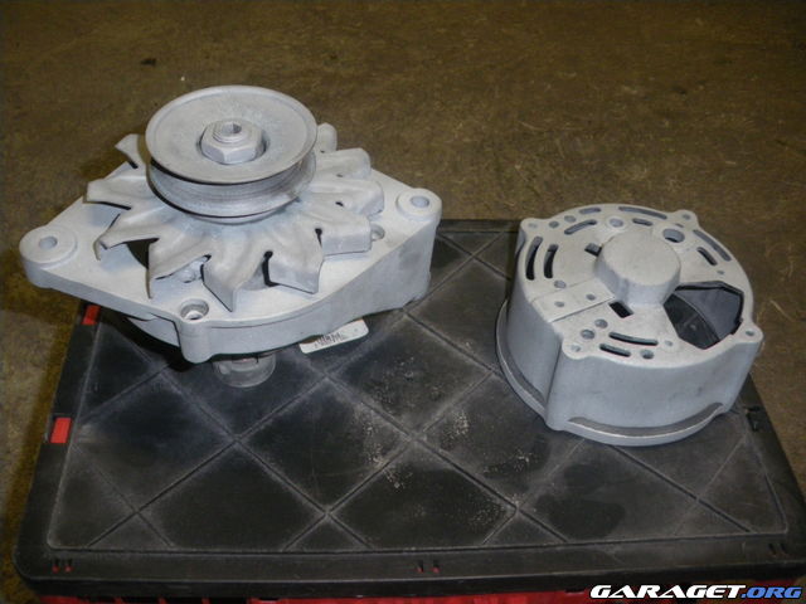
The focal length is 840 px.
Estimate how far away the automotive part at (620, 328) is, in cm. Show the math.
Opposite edges: (495, 330), (762, 332)
Real size ≈ 14.7 cm
Apparent size = √((762 − 495)² + (332 − 330)²) = 267 px
Distance = focal length × real size / apparent size = 840 × 14.7 / 267 = 46.2 cm
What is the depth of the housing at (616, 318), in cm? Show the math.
Opposite edges: (496, 333), (764, 335)
Real size ≈ 14.7 cm
Apparent size = √((764 − 496)² + (335 − 333)²) = 268 px
Distance = focal length × real size / apparent size = 840 × 14.7 / 268 = 46.1 cm
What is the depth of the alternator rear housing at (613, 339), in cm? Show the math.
Opposite edges: (495, 333), (763, 333)
Real size ≈ 14.7 cm
Apparent size = 763 − 495 = 268 px
Distance = focal length × real size / apparent size = 840 × 14.7 / 268 = 46.1 cm
